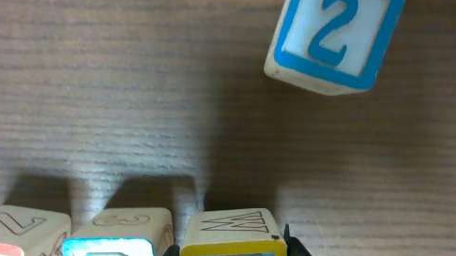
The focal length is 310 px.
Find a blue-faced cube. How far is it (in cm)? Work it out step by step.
Position in the image: (336, 26)
Opposite edges: (280, 15), (385, 50)
Apparent size = sqrt((385 - 280)^2 + (50 - 15)^2) = 111 px
Physical size: about 3.1 cm
Distance = focal length * physical size / apparent size = 310 * 3.1 / 111 = 8.7 cm
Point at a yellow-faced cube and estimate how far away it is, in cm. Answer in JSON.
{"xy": [234, 249], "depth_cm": 8.3}
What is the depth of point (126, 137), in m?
0.119
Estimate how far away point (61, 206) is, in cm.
12.4
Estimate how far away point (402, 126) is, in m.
0.116
